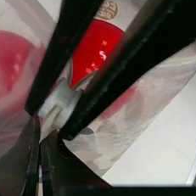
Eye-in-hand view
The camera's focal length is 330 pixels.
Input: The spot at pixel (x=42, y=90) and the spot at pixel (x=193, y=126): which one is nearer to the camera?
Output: The spot at pixel (x=42, y=90).
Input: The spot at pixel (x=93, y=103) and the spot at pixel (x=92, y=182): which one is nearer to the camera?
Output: The spot at pixel (x=92, y=182).
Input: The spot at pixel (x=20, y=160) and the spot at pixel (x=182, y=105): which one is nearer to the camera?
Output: The spot at pixel (x=20, y=160).
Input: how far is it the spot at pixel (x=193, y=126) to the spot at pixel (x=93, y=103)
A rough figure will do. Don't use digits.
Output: Four hundred twelve millimetres.
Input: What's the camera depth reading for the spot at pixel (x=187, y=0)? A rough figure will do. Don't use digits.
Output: Eighty millimetres.
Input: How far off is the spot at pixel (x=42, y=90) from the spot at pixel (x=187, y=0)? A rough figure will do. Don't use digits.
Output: Fifty millimetres.
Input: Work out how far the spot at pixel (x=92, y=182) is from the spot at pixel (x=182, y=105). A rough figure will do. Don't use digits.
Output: Four hundred thirty-four millimetres.
